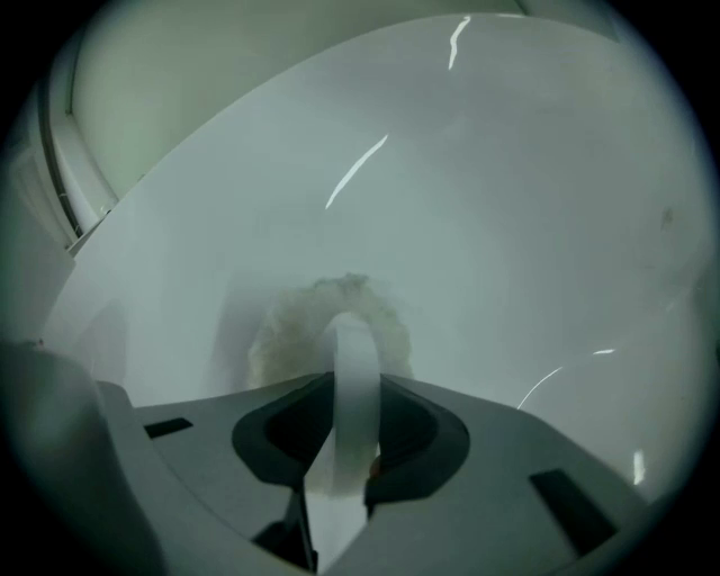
In this picture, how far from the camera is the point at (x=375, y=397)?
=> 97 mm
What's the camera's distance to the point at (x=378, y=413)?
=> 95 mm
Find the distance between the point at (x=399, y=433) and the camera.
=> 72 mm
What's nearer the camera in this picture, the point at (x=406, y=420) or the point at (x=333, y=377)?
=> the point at (x=406, y=420)
